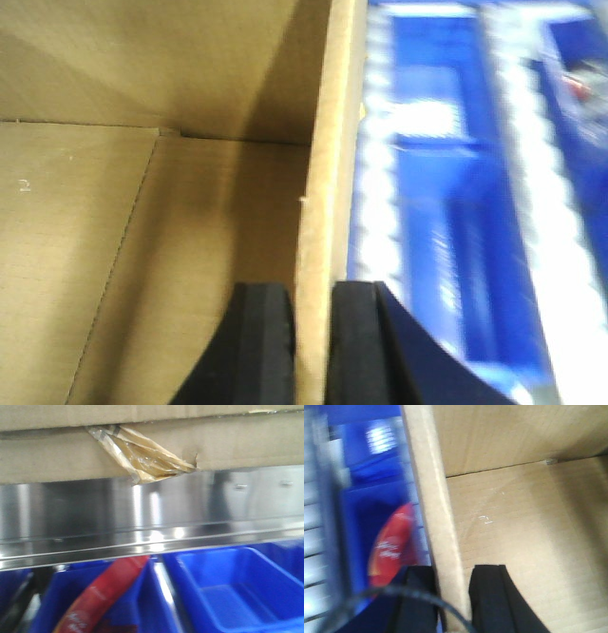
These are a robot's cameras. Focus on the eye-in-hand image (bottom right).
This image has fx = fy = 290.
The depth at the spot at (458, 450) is 0.285 m.
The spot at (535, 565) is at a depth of 0.309 m.
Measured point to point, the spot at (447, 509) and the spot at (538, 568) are 0.233 m apart.
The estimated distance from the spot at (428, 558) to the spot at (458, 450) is 0.154 m.
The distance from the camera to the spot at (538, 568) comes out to 0.308 m.
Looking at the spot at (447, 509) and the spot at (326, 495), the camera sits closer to the spot at (447, 509).
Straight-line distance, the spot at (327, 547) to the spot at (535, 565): 0.251 m.
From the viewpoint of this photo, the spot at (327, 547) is 0.363 m away.
